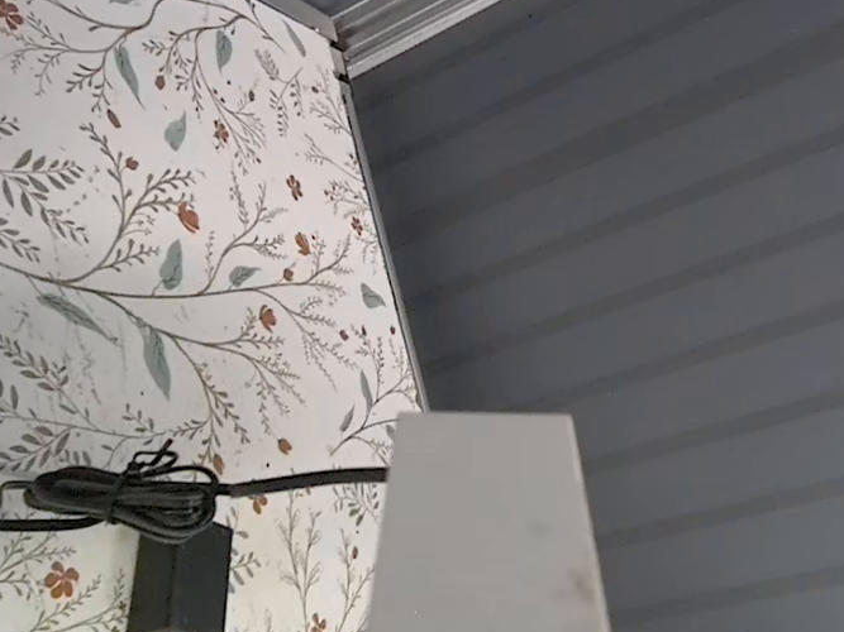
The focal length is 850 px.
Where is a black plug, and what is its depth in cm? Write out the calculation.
Location: (185, 571)
Edges: (132, 594), (225, 604)
Size in the image = √((225 − 132)² + (604 − 594)²) = 94 px
Real size ≈ 4.0 cm
Depth = focal length × real size / size in the image = 850 × 4.0 / 94 = 36.2 cm
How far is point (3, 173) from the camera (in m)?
0.378
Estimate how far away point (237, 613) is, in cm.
42.9
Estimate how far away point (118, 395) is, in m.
0.401
